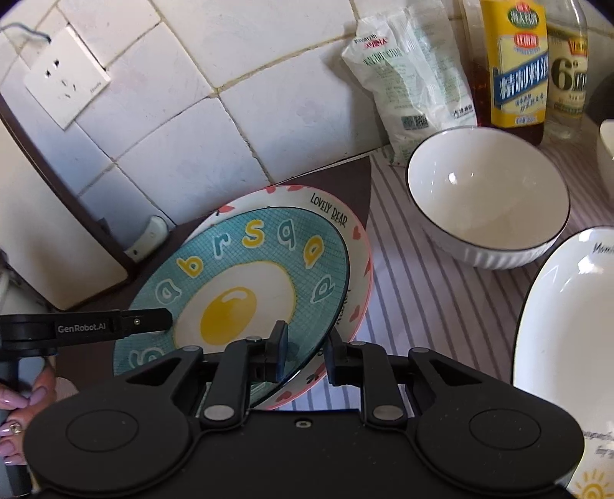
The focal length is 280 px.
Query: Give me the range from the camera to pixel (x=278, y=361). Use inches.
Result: 3.9 inches.
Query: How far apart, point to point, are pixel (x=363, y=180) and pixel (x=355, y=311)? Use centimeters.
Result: 16.7 centimeters.
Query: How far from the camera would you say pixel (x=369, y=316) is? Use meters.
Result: 0.199 meters.
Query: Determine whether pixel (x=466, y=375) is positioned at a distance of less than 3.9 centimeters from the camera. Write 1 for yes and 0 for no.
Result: 0
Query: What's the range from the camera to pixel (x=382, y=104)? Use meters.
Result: 0.228 meters.
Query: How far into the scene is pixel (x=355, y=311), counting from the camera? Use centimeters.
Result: 15.2 centimeters.
